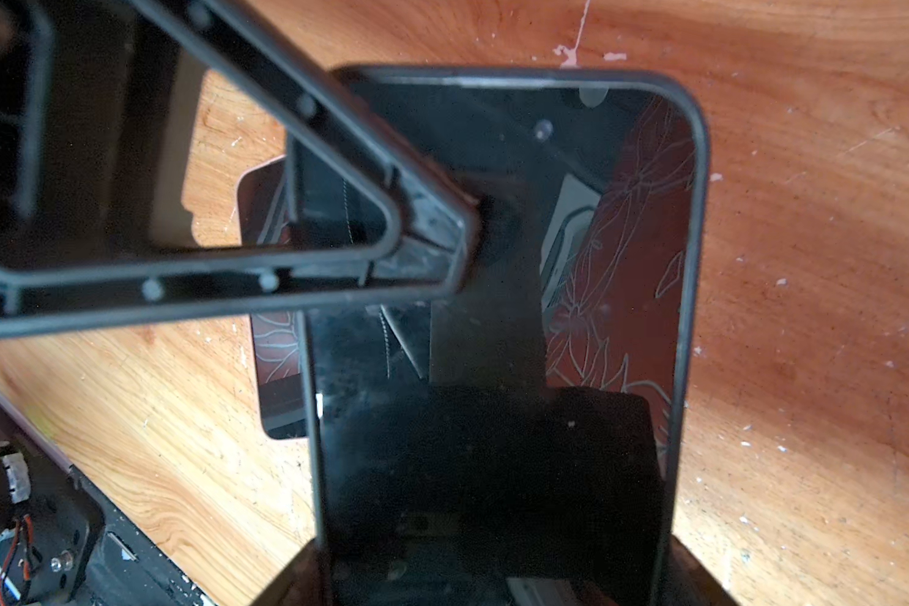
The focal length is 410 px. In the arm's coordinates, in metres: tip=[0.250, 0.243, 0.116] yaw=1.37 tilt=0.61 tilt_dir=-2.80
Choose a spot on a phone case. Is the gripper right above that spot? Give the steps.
Phone case: pixel (489, 443)
Spot straight below the gripper: (496, 558)
Offset right in the image ≈ 0.004 m
Offset up in the image ≈ 0.027 m
Image right, in the arm's axes = (cos(yaw), sin(yaw)) = (cos(1.37), sin(1.37)) = (0.199, 0.980)
Image up, in the arm's axes = (-sin(yaw), cos(yaw)) = (-0.980, 0.199)
Move = offset right × image right + offset up × image up = 0.004 × (0.199, 0.980) + 0.027 × (-0.980, 0.199) = (-0.026, 0.009) m
Goal = tip + move = (0.250, 0.243) + (-0.026, 0.009) = (0.224, 0.252) m
Distance to move = √((-0.026)² + 0.009²) = 0.028 m
Lined up (within 0.02 m)? 0.028 ≥ 0.02, so no
